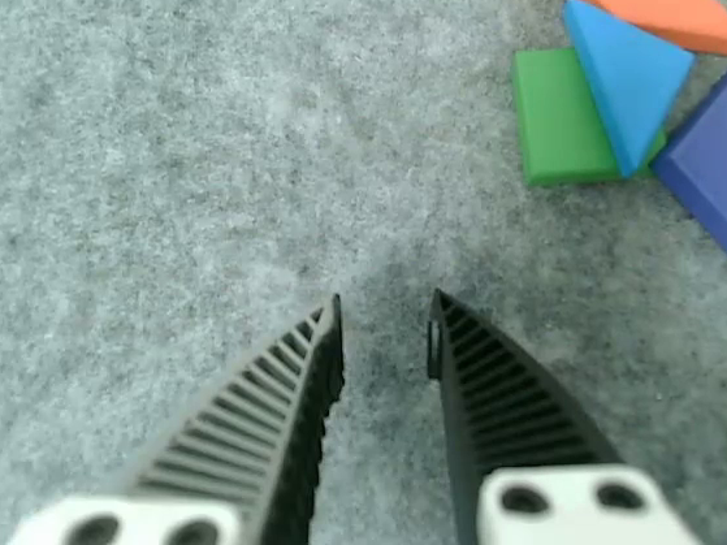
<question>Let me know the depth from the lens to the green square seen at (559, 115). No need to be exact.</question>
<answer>Roughly 14 cm from the viewpoint.</answer>
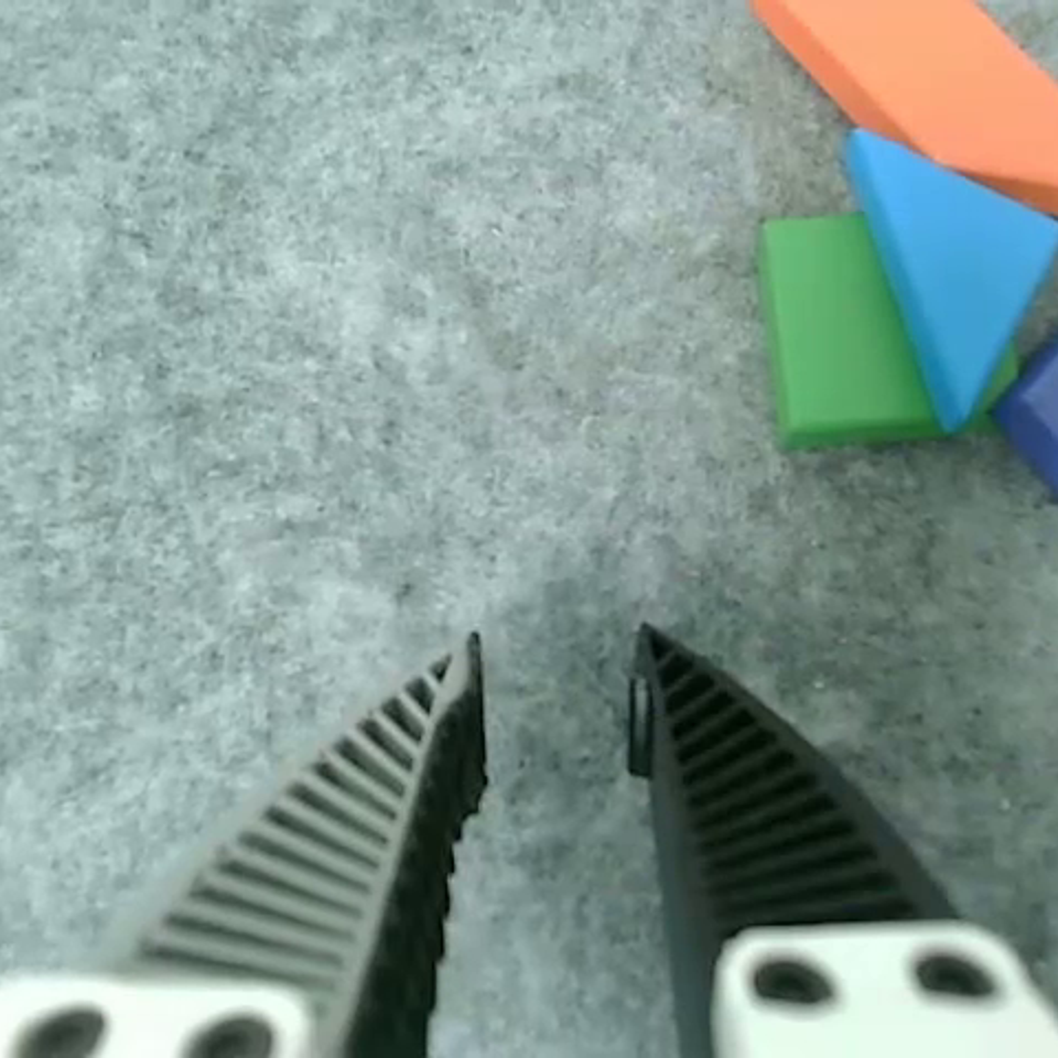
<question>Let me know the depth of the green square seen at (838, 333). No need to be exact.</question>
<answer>Roughly 14 cm from the viewpoint.</answer>
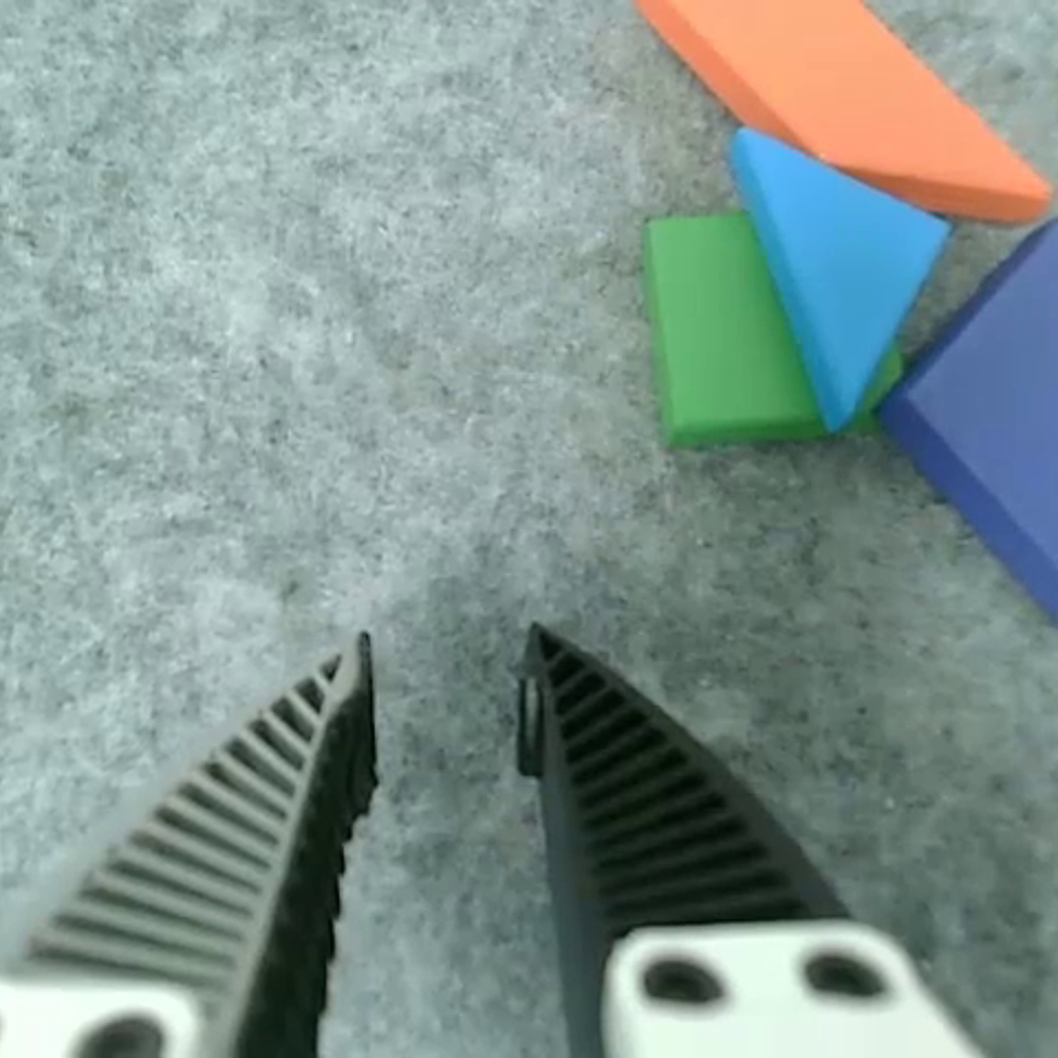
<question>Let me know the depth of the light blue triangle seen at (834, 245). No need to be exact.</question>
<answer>Roughly 14 cm from the viewpoint.</answer>
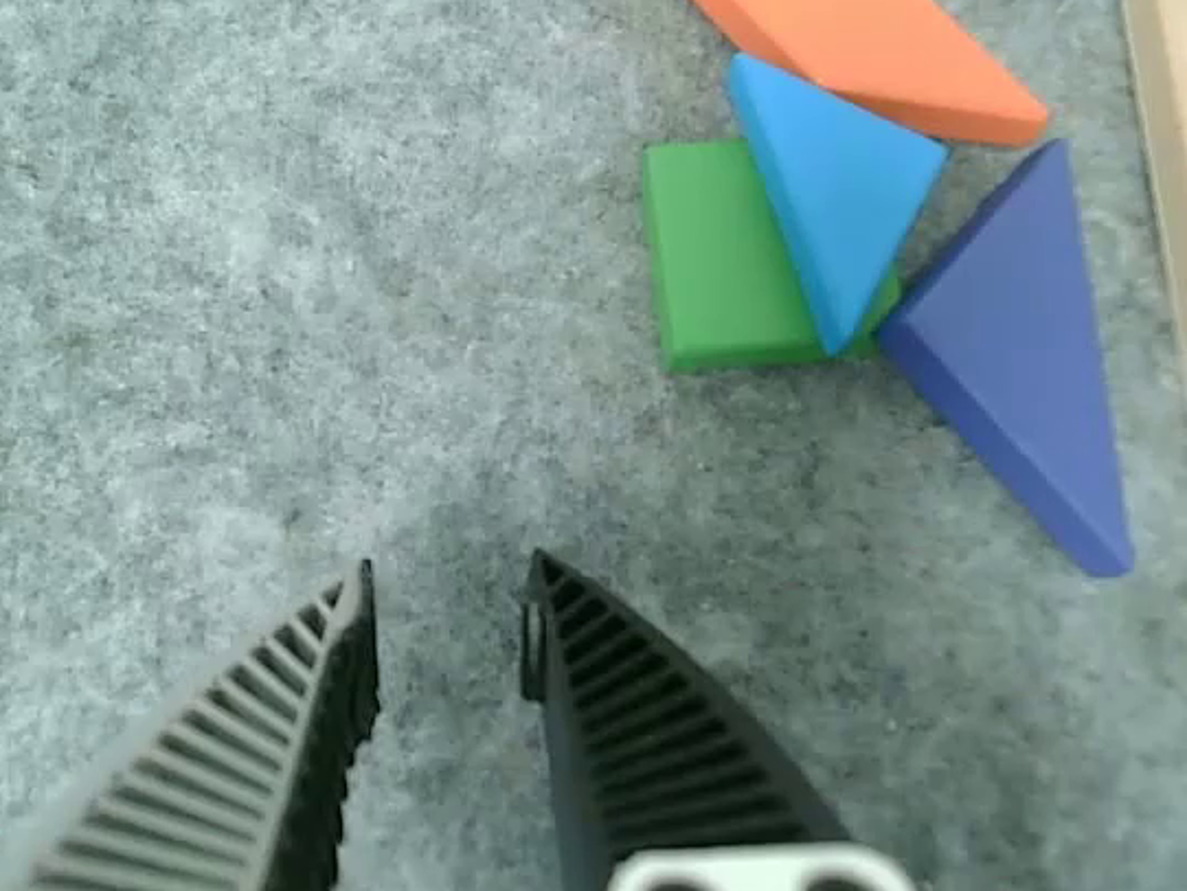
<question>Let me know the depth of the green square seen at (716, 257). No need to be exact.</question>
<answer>Roughly 14 cm from the viewpoint.</answer>
